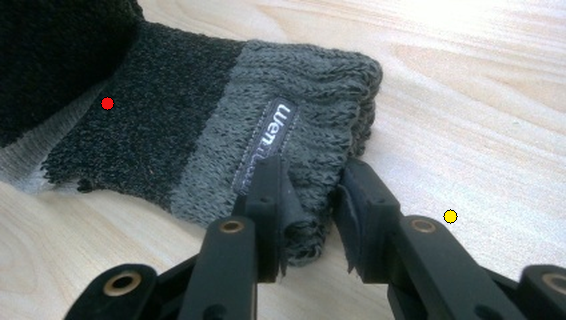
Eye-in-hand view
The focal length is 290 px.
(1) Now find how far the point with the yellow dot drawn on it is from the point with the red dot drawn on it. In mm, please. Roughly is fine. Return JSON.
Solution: {"estimate_mm": 166}
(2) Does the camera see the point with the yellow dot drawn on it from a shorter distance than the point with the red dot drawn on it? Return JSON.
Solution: {"estimate": true}
